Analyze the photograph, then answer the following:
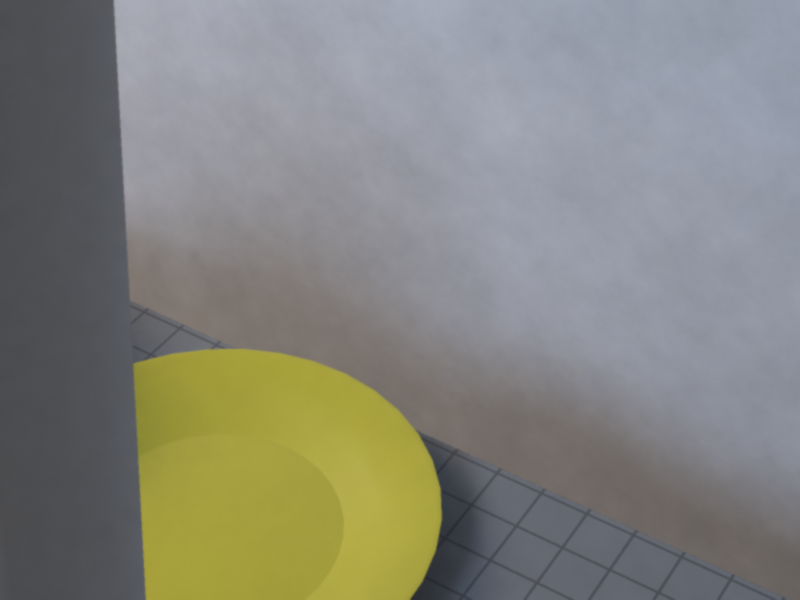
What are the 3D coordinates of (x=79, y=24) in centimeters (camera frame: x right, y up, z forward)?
(-4.5, 3.8, 22.3)

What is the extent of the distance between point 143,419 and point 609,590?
273 millimetres

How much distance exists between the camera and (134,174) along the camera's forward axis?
4.181ft

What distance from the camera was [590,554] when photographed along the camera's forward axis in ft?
2.724

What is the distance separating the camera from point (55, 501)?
265mm

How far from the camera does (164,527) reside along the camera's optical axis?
83.9 centimetres

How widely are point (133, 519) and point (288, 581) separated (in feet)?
1.734

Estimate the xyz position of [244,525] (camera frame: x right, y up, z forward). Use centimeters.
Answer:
(-8.1, -11.8, 84.0)

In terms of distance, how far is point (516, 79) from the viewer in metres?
1.002

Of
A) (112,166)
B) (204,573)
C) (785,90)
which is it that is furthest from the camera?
(785,90)

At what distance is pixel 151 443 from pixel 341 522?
0.394 feet

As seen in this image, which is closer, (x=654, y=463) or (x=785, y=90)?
(x=785, y=90)

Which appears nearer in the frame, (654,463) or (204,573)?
(204,573)

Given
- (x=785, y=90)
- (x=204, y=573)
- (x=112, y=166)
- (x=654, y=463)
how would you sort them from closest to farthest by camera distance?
(x=112, y=166) < (x=204, y=573) < (x=785, y=90) < (x=654, y=463)

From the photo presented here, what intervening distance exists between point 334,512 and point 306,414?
6.8cm

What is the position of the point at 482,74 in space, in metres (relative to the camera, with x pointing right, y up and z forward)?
(0.052, 0.143, 1.015)

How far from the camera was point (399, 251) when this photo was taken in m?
1.153

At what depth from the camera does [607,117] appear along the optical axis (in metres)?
0.979

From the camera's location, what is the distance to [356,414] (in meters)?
0.884

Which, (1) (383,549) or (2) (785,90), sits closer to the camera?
(1) (383,549)

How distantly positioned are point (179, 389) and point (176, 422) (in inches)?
0.81

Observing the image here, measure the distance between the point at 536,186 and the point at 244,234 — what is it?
0.946 feet

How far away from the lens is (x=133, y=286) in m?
1.365
